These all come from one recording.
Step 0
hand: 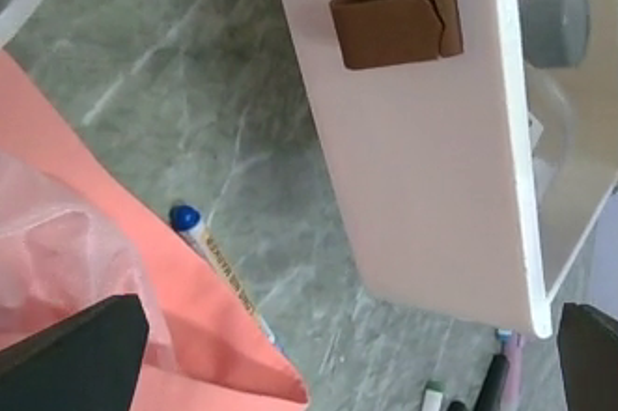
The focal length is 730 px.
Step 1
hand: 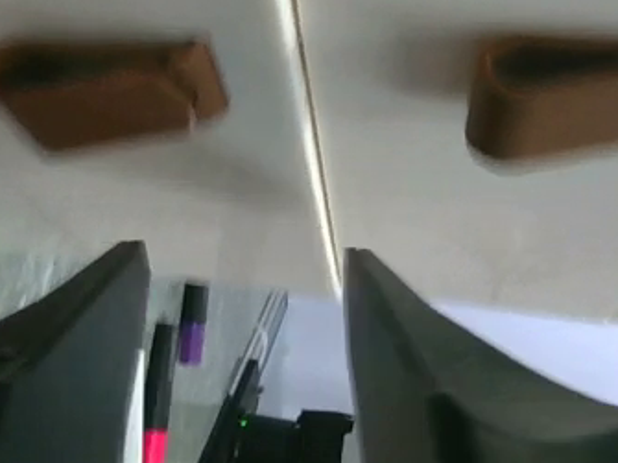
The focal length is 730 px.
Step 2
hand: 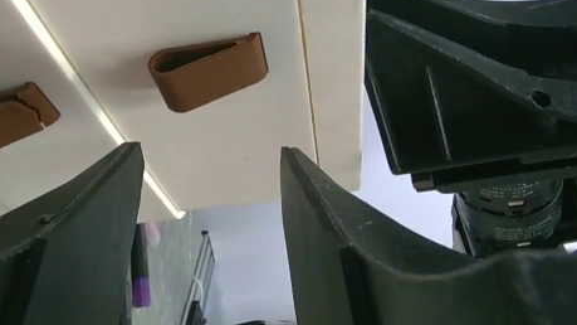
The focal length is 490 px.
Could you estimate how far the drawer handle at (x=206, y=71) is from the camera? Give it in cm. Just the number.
15.5
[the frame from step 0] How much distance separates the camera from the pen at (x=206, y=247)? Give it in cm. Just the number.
31.4
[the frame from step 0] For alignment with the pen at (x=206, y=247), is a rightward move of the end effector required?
nope
